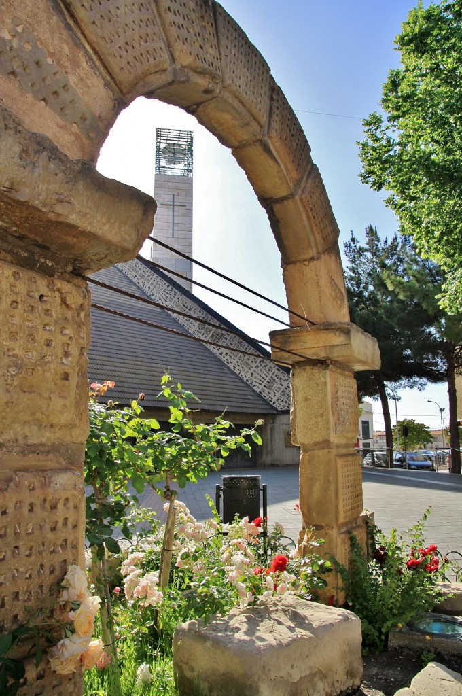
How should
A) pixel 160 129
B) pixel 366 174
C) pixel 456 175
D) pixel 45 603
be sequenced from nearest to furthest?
pixel 45 603 → pixel 456 175 → pixel 366 174 → pixel 160 129

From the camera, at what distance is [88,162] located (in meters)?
1.59

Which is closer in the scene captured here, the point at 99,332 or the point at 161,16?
the point at 161,16

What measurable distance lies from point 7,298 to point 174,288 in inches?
741

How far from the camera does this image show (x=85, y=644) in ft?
4.65

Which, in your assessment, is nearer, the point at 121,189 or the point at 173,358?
the point at 121,189

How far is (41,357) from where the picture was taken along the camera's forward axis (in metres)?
1.51

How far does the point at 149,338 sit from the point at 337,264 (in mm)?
14217

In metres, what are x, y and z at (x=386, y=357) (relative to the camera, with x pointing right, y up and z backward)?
(5.94, -0.35, -20.80)

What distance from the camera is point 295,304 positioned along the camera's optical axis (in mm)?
3945

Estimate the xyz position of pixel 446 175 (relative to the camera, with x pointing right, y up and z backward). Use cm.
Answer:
(382, 306, -962)

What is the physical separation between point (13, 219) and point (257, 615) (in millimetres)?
2151

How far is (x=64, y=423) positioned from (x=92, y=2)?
1345 mm

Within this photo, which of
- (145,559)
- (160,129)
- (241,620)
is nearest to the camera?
(241,620)

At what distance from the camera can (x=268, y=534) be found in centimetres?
371

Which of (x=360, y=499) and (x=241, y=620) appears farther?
(x=360, y=499)

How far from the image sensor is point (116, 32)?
1827 mm

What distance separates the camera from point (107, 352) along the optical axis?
15.5 meters

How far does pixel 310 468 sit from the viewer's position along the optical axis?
3.78 m

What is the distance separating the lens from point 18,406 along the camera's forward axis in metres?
1.45

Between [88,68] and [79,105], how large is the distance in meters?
0.15

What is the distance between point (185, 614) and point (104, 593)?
437 mm

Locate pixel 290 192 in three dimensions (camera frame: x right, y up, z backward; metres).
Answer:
(0.38, 0.99, -3.46)
